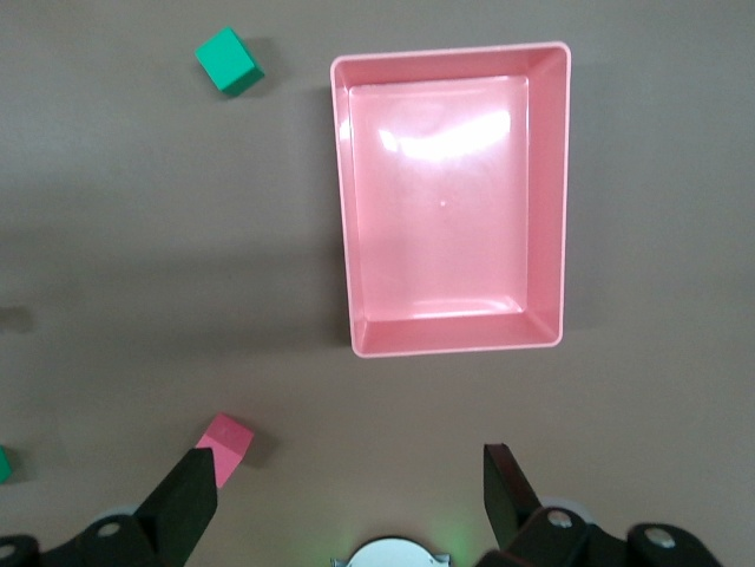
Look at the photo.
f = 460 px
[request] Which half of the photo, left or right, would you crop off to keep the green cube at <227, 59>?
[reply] right
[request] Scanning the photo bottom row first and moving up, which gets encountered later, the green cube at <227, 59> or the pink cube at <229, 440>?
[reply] the green cube
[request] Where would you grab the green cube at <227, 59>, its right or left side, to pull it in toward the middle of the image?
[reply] right
